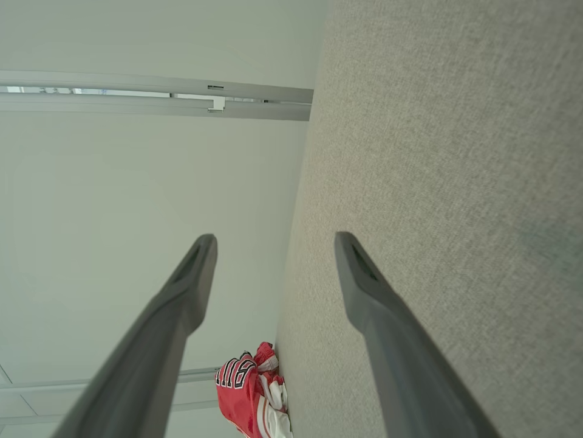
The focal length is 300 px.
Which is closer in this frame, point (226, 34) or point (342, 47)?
point (342, 47)

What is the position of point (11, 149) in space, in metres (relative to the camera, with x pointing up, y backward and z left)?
(0.146, -0.556, 0.585)

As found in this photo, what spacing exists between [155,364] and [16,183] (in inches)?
31.02

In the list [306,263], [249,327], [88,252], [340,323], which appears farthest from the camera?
[249,327]

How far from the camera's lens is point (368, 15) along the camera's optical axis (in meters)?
0.222

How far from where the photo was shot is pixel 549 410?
0.365 ft

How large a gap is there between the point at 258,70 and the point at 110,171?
39.2 cm

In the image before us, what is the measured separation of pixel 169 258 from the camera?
775mm

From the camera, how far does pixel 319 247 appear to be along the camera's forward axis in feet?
1.049

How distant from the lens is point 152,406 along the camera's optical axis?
0.191ft

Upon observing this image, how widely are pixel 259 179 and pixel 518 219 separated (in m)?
0.640

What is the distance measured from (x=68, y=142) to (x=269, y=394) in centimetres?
63.6

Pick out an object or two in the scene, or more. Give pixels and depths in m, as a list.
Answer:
- garment (248, 396): 0.495 m

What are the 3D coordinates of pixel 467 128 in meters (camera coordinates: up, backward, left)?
(0.041, -0.142, -0.080)

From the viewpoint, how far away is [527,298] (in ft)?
0.391

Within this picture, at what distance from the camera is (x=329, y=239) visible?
0.951 ft

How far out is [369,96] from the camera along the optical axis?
22.0 cm

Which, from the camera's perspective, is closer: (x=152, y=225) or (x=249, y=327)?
(x=152, y=225)
